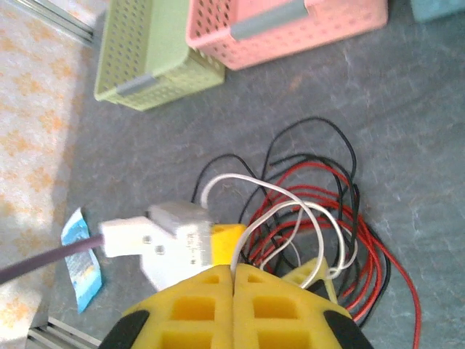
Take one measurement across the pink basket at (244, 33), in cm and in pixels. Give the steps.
True size ≈ 18.5 cm
Edges: (187, 34), (354, 34)
Apparent size = 354 - 187 = 167 px
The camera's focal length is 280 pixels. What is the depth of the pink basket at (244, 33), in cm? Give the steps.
Depth = focal length * true size / apparent size = 280 * 18.5 / 167 = 31.0 cm
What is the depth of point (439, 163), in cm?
23.5
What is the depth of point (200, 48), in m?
0.324
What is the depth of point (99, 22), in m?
0.701
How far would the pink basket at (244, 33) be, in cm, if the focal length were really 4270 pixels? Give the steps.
Depth = focal length * true size / apparent size = 4270 * 18.5 / 167 = 473.0 cm
